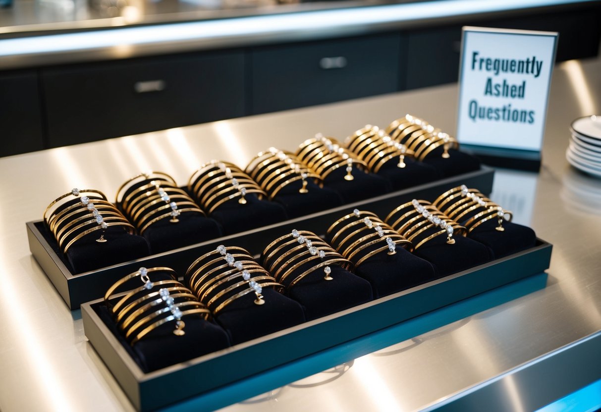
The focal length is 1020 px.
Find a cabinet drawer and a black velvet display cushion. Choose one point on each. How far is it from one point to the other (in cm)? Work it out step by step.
Cabinet drawer: pixel (141, 96), depth ≈ 208.9 cm
Black velvet display cushion: pixel (169, 342), depth ≈ 83.3 cm
Difference in the image plane ≈ 40.0 cm
Depth difference = 208.9 − 83.3 = 125.6 cm
Total distance = √(difference in the image plane² + depth difference²) = √(40.0² + 125.6²) = 131.8 cm
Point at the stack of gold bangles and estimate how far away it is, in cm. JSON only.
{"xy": [152, 304], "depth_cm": 85.3}
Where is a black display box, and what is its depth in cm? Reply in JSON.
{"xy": [249, 238], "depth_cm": 101.8}
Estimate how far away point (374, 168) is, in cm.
116.1
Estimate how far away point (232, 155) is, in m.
1.298
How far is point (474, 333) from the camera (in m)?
0.924
